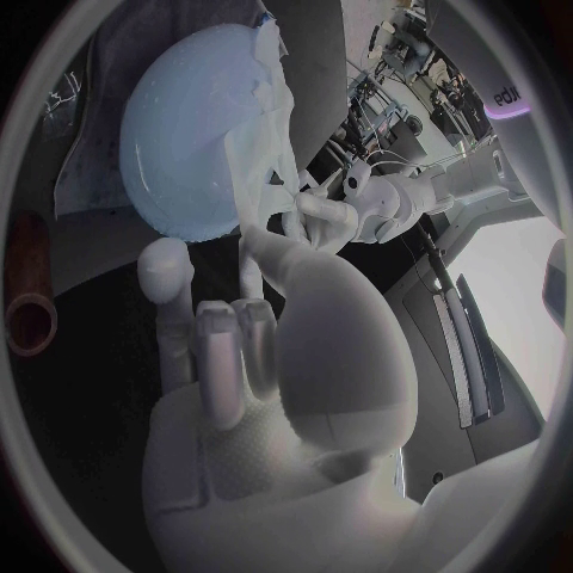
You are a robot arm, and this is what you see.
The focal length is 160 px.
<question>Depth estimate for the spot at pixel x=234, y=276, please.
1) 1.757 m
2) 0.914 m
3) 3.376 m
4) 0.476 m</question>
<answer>2</answer>
